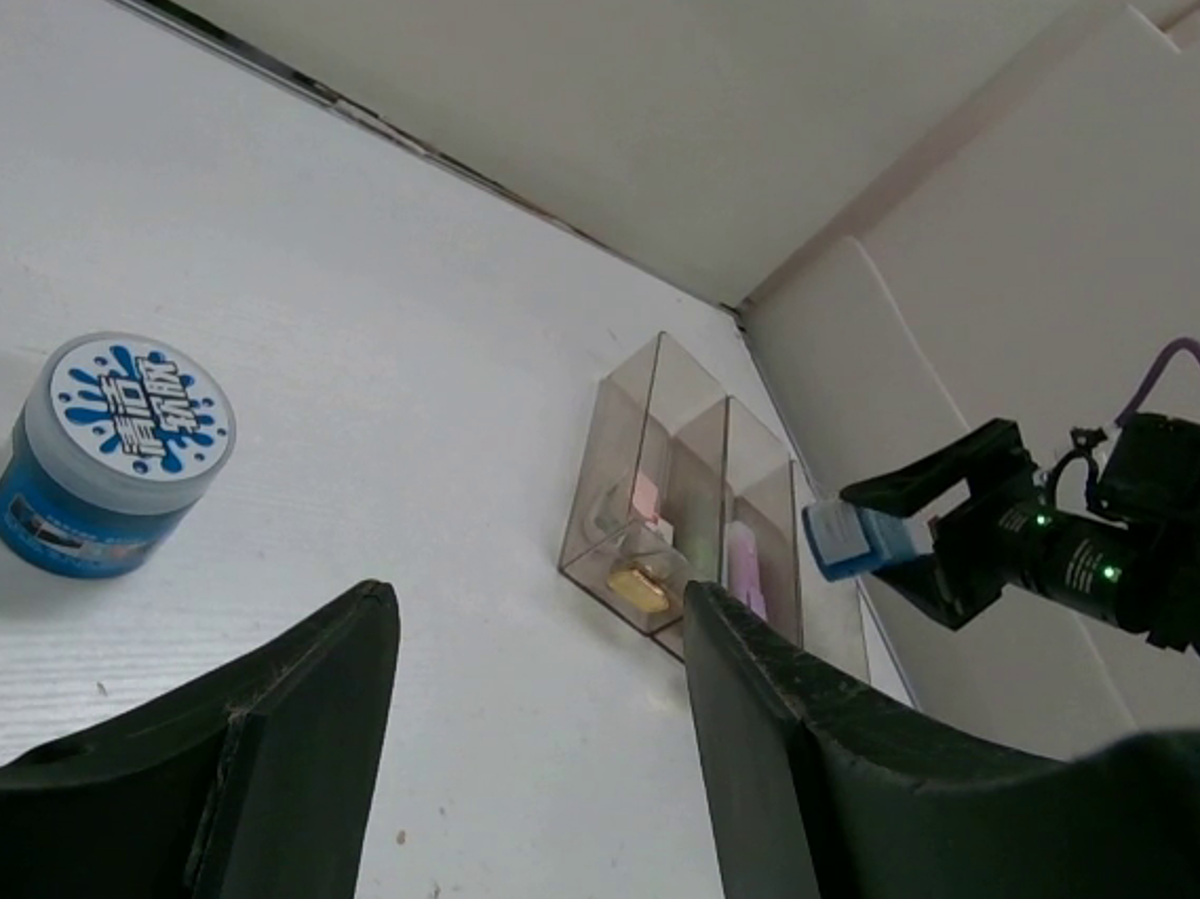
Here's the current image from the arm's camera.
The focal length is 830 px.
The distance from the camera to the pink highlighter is 62.5 centimetres.
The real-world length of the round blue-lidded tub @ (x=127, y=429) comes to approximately 8.8 centimetres.
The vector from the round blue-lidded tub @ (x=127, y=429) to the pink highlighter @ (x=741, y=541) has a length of 45.2 centimetres.
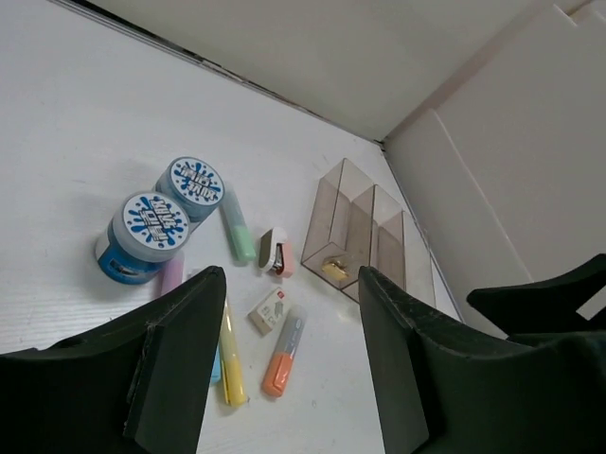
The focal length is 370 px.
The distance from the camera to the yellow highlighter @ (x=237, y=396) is 34.9 centimetres.
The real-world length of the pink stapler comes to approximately 6.2 centimetres.
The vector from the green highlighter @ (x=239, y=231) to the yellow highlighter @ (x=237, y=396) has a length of 19.1 centimetres.
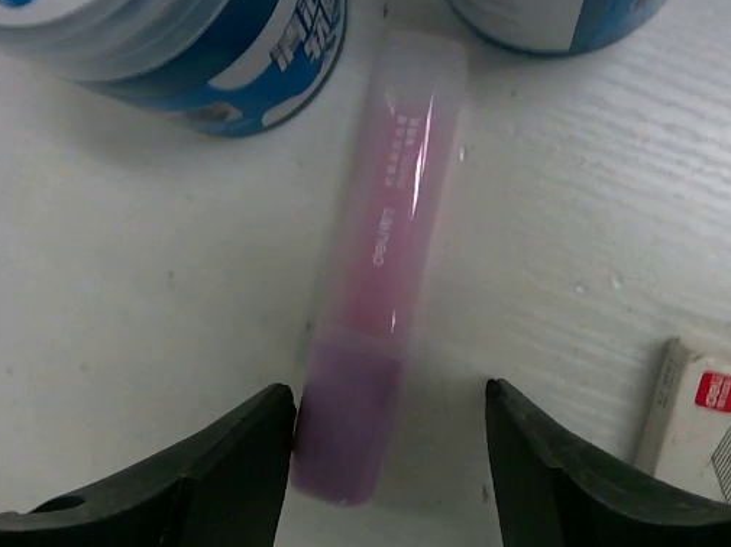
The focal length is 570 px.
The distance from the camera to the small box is 13.0 centimetres.
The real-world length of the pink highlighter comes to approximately 12.5 centimetres.
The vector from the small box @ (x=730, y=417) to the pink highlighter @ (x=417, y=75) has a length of 11.3 centimetres.
